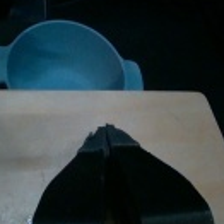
[request] what is distance of the wooden box near x=21, y=192 to the camera
[reply] 14.2 cm.
[request] Does the camera see the point at x=99, y=201 from a shorter distance than the point at x=48, y=144?
[reply] Yep.
[request] From the point at x=48, y=144, how far is the wooden box near x=21, y=192?
[reply] 2.9 cm.
[request] What's the camera depth reading for the point at x=82, y=217?
[reply] 7.5 cm.
[request] What's the z-distance of the point at x=120, y=124 from the camera?
[reply] 18.5 cm.
[request] Is it the point at x=96, y=161 or the point at x=192, y=223 that's closer to the camera?
[reply] The point at x=192, y=223.
